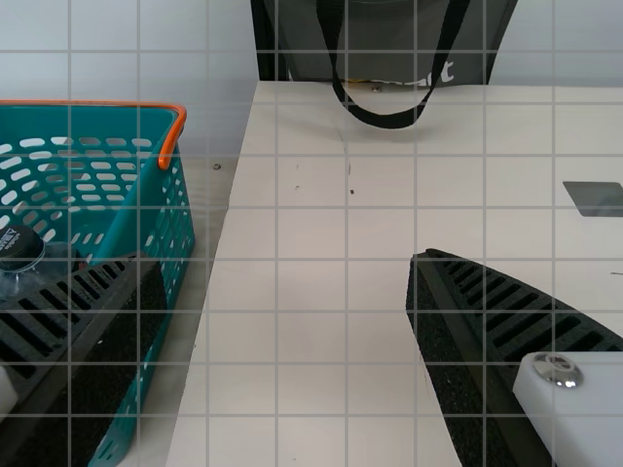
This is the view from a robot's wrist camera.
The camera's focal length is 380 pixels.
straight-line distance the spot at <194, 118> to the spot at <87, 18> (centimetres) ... 24.1
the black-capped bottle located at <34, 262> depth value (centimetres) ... 33.5
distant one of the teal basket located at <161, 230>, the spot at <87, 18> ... spot at <87, 18>
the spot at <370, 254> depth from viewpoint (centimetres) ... 35.0
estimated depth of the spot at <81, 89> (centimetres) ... 74.5
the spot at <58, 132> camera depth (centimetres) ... 45.8
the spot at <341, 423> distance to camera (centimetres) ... 25.8
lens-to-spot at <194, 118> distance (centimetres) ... 79.1
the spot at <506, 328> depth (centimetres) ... 8.2
